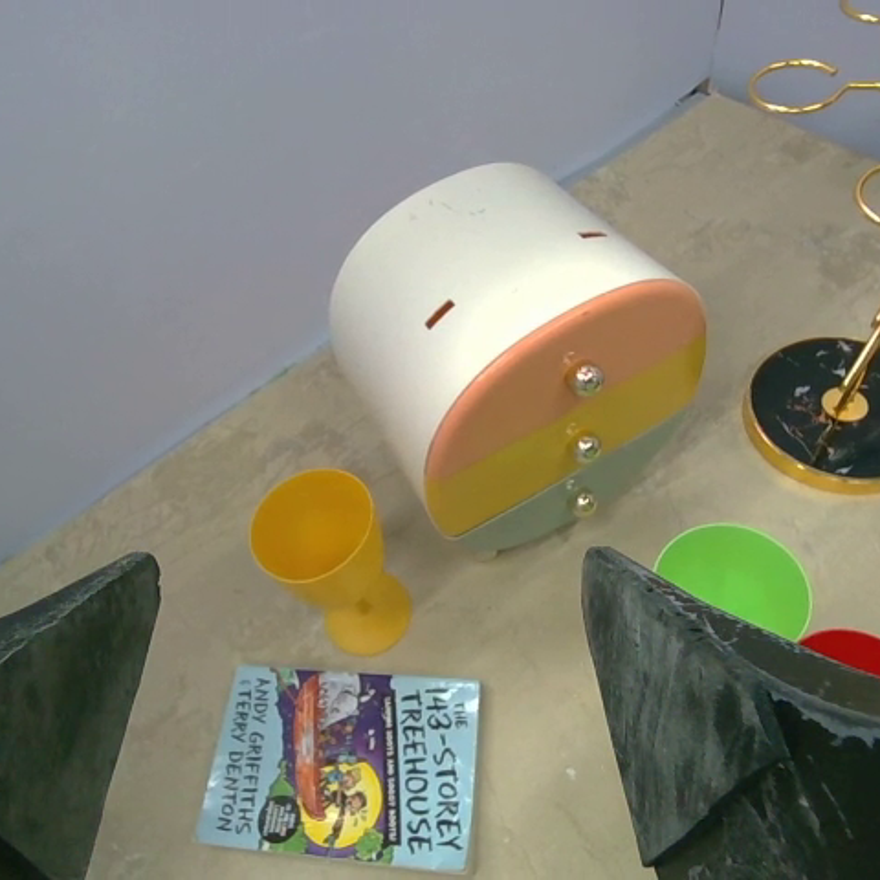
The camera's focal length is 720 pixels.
In the camera's view, shifting the gripper which way, left or right, would widen the sideways gap to the book? -> right
Would taping a card over the right half of the image leave the red bowl at (857, 649) mostly uncovered? -> no
